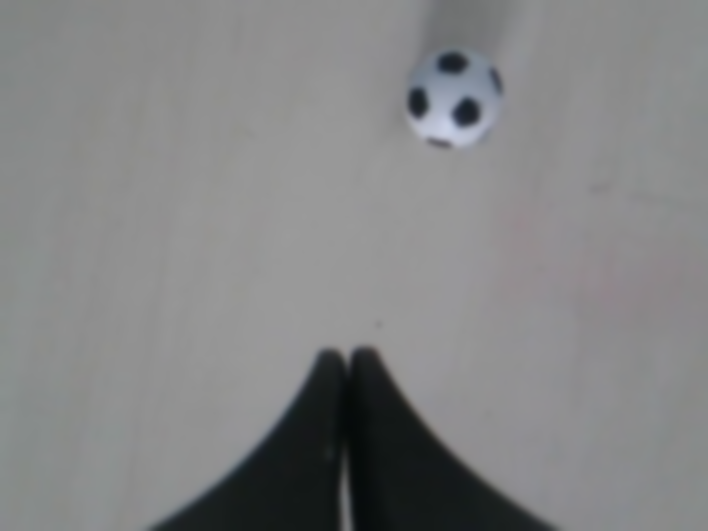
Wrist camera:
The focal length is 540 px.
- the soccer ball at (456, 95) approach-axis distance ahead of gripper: 9 centimeters.
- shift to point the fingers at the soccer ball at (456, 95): Right 4 centimeters, then up 5 centimeters.
